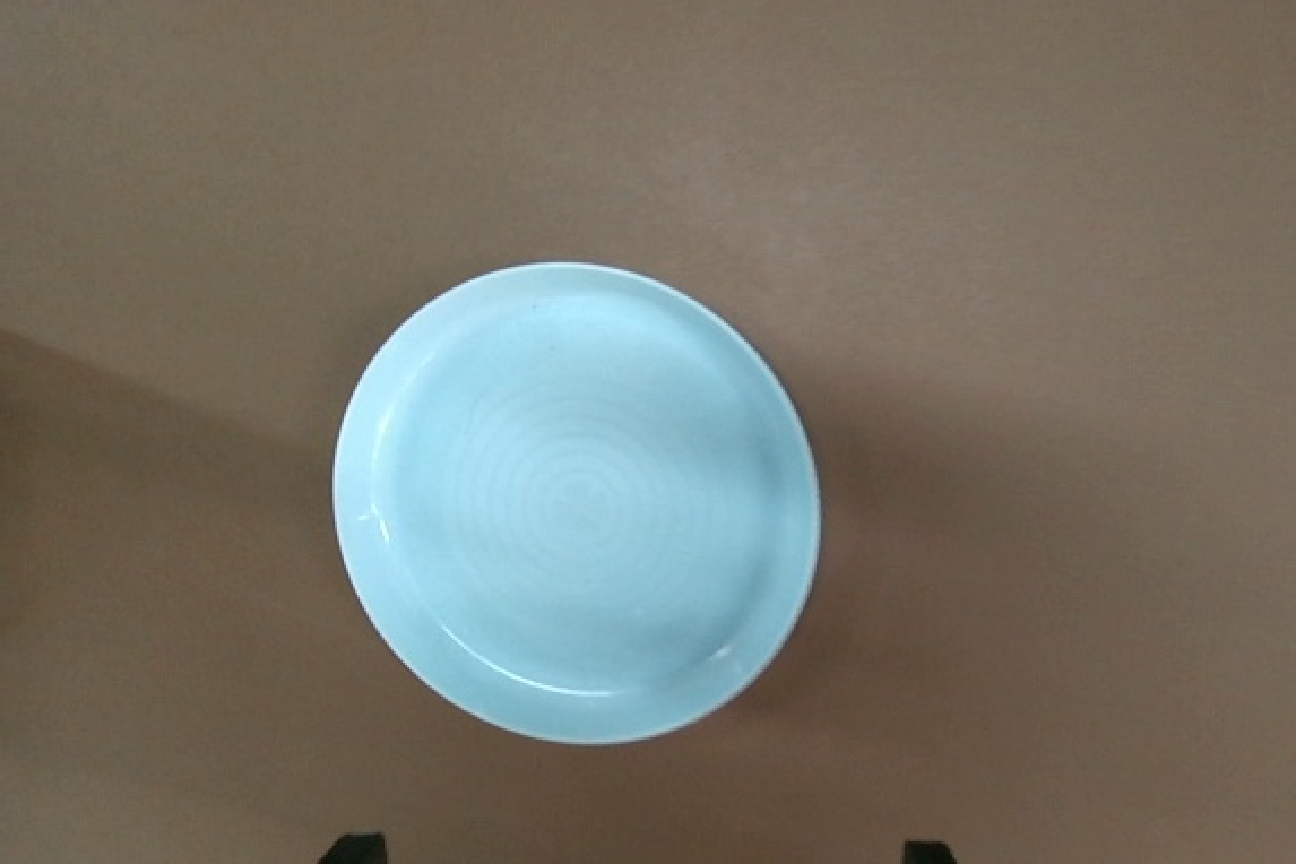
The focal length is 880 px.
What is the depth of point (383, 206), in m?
0.320
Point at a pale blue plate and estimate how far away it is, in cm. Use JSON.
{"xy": [577, 500], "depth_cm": 34.1}
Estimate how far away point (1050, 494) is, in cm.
32.5
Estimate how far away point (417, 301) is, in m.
0.329
